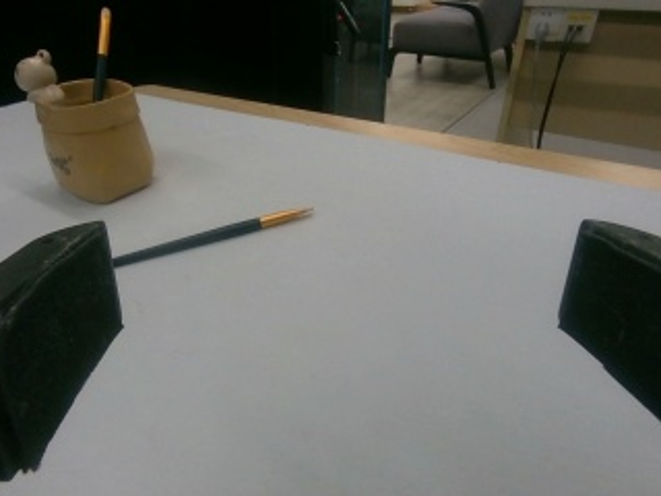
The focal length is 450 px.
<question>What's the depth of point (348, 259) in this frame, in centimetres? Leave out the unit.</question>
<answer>27.9</answer>
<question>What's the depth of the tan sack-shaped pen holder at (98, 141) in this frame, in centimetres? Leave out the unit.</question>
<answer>31.7</answer>
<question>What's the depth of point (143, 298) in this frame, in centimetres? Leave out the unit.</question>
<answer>24.9</answer>
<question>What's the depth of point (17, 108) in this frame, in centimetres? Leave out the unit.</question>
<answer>56.8</answer>
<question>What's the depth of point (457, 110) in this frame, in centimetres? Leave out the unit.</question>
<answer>279.9</answer>
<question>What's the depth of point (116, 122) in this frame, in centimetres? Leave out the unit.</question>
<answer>32.0</answer>
